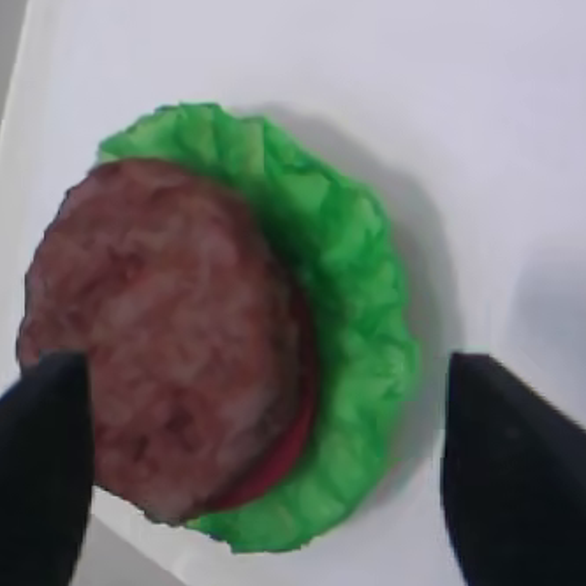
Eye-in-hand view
Tell me how far the end effector's fingertips are from the tray near (x=520, y=36). Give it in centimetres. Return JSON.
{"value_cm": 12.6}
